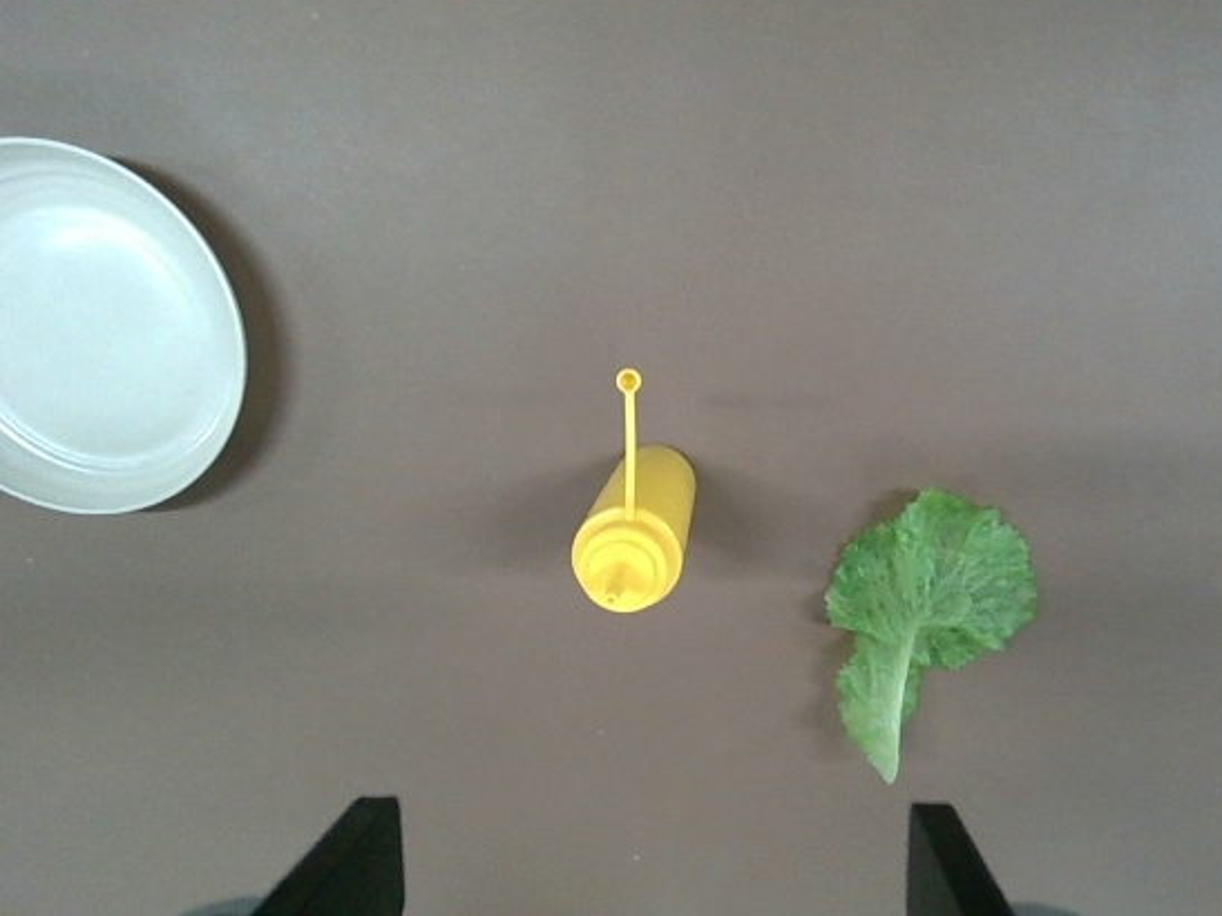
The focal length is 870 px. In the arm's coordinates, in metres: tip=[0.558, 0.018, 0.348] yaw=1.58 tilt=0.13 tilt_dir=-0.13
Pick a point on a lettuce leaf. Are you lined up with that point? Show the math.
Lettuce leaf: pixel (934, 588)
Where the gripper would land: (705, 467)
Offset right in the picture ≈ 0.132 m
Offset up in the picture ≈ -0.068 m
Picture right, in the arm's axes = (cos(yaw), sin(yaw)) = (cos(1.58), sin(1.58)) = (-0.009, 1.000)
Picture up, in the arm's axes = (-sin(yaw), cos(yaw)) = (-1.000, -0.009)
Move = offset right × picture right + offset up × picture up = 0.132 × (-0.009, 1.000) + (-0.068) × (-1.000, -0.009) = (0.067, 0.133) m
Target = tip + move = (0.558, 0.018) + (0.067, 0.133) = (0.625, 0.151) m
Length of the move = √(0.067² + 0.133²) = 0.149 m
Lined up (within 0.02 m)? 0.149 ≥ 0.02, so no
